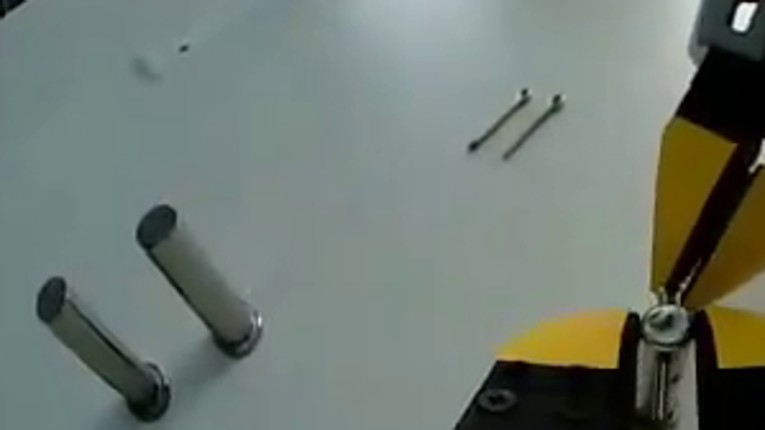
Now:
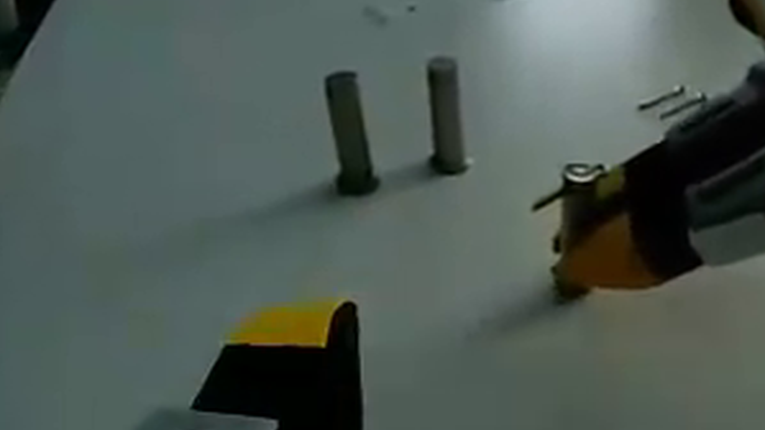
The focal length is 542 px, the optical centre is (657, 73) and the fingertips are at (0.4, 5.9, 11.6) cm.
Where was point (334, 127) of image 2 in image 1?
[75, 349]
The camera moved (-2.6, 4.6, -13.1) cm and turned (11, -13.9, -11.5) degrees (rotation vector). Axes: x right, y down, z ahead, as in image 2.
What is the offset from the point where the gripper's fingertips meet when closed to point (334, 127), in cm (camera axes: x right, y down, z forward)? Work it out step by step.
Match in image 1: (75, 349)
Lens distortion: too large to triangulate
Depth ≈ 24.2 cm
Right of the camera ≈ -16.6 cm
Down from the camera ≈ 2.8 cm
Offset = (right, down, depth) − fingertips = (-16.6, 2.8, 24.2) − (0.4, 5.9, 11.6) = (-17.0, -3.1, 12.6) cm
If I closed now, would that point be between the fingertips? no
